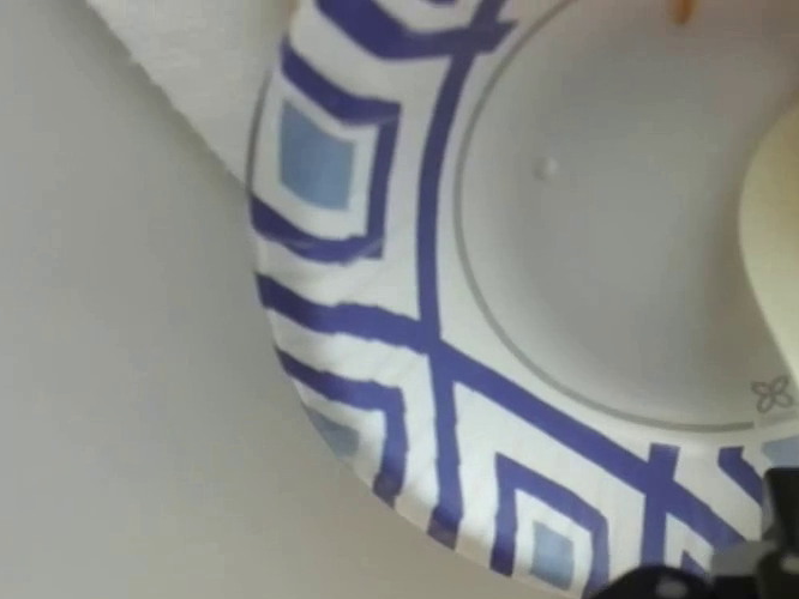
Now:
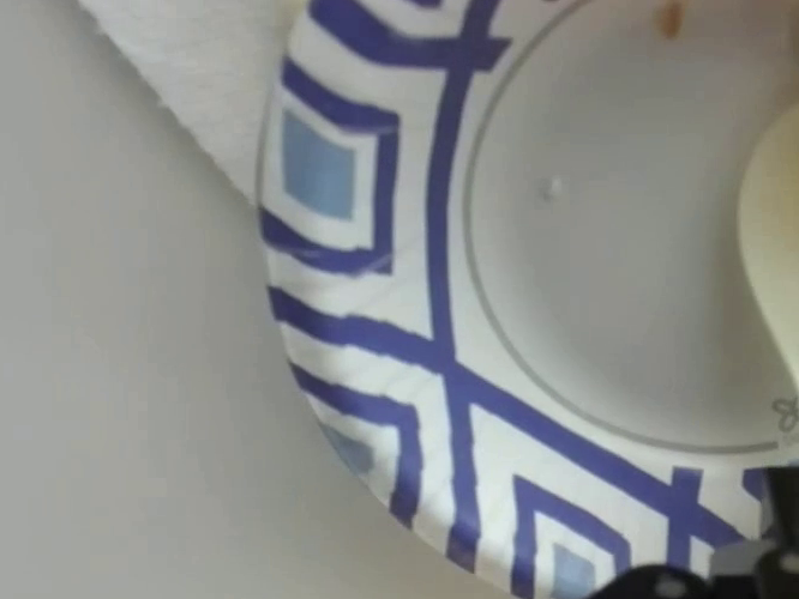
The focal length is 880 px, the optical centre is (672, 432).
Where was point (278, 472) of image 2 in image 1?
[198, 345]
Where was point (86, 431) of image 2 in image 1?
out of view
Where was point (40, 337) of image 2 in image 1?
out of view
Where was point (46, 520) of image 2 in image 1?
out of view
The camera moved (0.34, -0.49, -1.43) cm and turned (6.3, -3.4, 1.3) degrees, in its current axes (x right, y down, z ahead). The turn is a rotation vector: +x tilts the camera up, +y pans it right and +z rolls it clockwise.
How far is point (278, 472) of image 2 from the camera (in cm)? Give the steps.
Same point in image 1: (198, 345)
Lens distortion: small
With the camera's turn undone = (198, 345) rotated by (-6.3, 3.4, -1.3) degrees = (264, 453)
Parallax in y = 453 - 472 = -19 px
Pixels from centre = 453 - 432 = 21 px
Depth = (focal length · move down - pixels from centre · move ahead) / parallax = (880 · (-0.49) - 21 · (-1.43)) / (-19) = (-431.2 - (-30.03)) / (-19) = -401.17 / (-19) = 21.1 cm
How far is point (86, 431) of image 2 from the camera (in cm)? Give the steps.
Same point in image 1: out of view, so can't triangulate
Depth ≈ 19.4 cm
